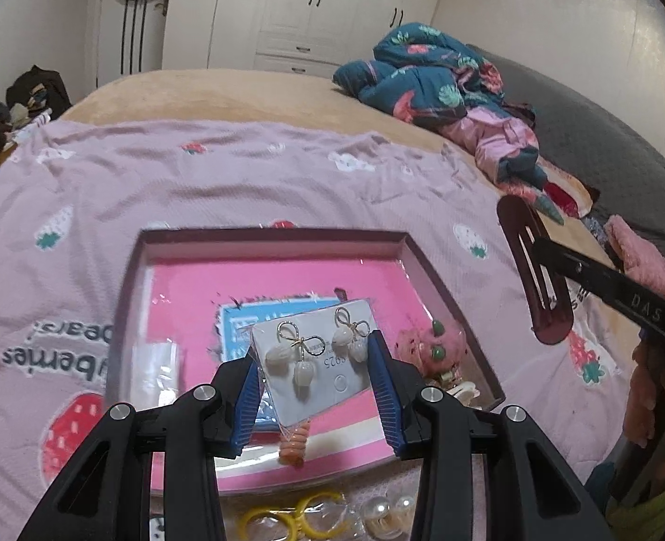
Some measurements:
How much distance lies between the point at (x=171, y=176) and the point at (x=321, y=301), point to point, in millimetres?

273 millimetres

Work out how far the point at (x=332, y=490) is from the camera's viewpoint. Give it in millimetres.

153 millimetres

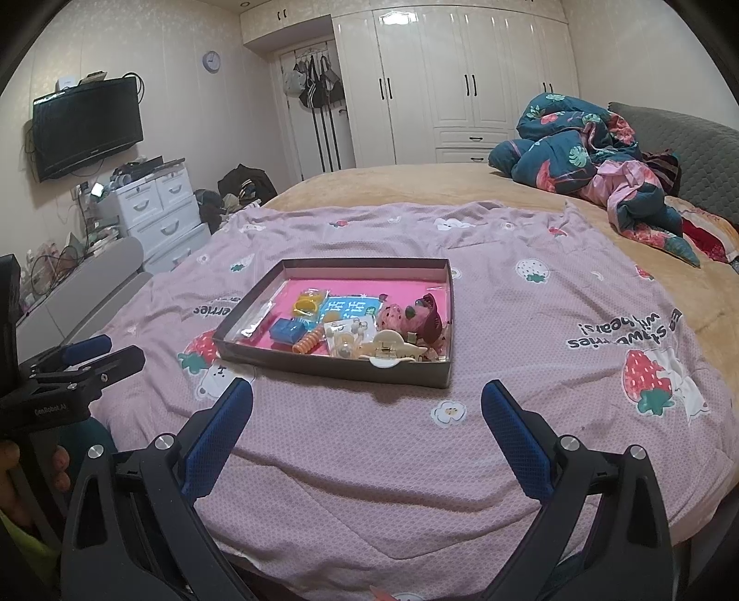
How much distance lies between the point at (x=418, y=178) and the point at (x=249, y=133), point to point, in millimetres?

2177 millimetres

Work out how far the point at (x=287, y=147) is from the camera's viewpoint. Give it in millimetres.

3069 millimetres

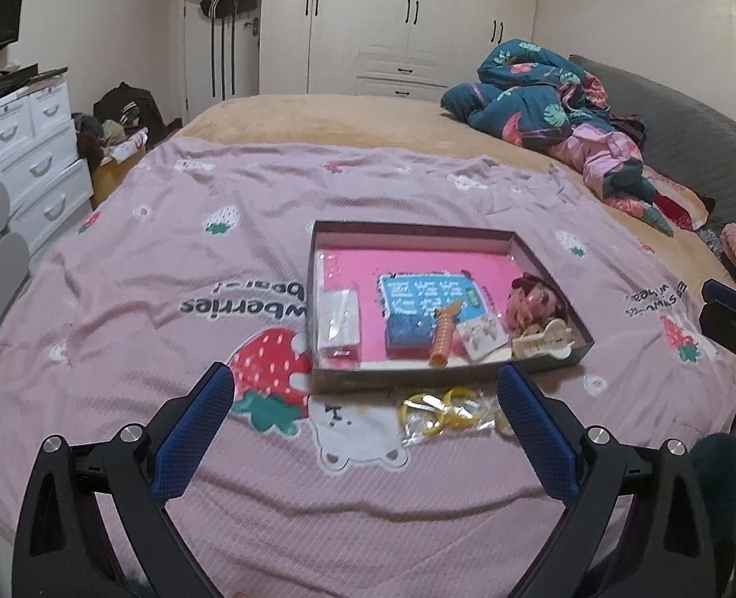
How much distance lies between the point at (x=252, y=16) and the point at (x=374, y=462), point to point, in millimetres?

3396 millimetres

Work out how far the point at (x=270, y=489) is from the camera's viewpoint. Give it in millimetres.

198 millimetres

